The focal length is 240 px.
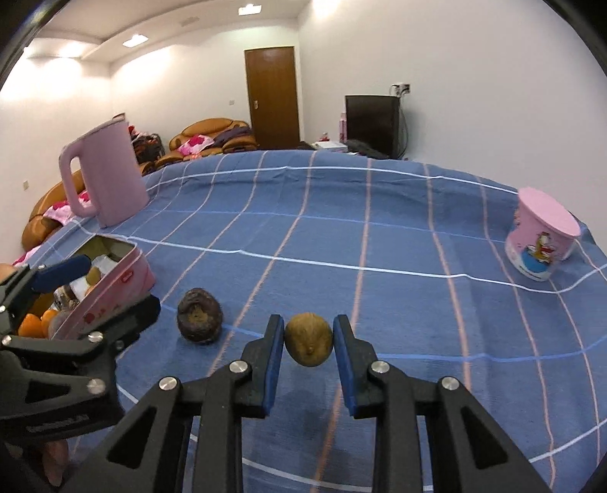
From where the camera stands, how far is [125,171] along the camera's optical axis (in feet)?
1.20

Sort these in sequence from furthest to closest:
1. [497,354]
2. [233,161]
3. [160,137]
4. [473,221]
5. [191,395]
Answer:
[160,137] > [233,161] > [473,221] > [497,354] > [191,395]

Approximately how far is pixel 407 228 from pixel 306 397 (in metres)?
0.23

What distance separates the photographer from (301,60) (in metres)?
3.21

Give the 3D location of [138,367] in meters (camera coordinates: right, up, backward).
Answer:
(-0.135, -0.095, -0.137)

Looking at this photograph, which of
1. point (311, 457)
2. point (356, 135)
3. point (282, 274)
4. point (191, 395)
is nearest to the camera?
point (191, 395)

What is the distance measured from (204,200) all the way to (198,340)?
0.29m

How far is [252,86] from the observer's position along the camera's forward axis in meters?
3.41

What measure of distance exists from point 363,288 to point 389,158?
150.1cm

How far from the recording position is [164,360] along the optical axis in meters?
0.15

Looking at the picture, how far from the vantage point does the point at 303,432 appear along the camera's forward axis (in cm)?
10.5

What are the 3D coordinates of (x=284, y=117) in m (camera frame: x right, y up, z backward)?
(-0.357, 2.392, -3.887)

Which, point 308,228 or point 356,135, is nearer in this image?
point 308,228

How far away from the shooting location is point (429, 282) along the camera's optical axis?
197 millimetres

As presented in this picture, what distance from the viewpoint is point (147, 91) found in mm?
2824

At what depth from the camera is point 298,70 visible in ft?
11.23

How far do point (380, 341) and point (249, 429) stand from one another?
10.9 centimetres

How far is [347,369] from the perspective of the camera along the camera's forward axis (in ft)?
0.25

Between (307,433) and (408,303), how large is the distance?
0.424 feet

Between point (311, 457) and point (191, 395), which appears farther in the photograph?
point (311, 457)

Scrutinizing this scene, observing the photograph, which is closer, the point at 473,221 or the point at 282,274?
the point at 282,274

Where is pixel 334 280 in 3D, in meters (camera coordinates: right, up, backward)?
(0.028, -0.031, -0.212)

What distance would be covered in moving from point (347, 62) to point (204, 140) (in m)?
2.24
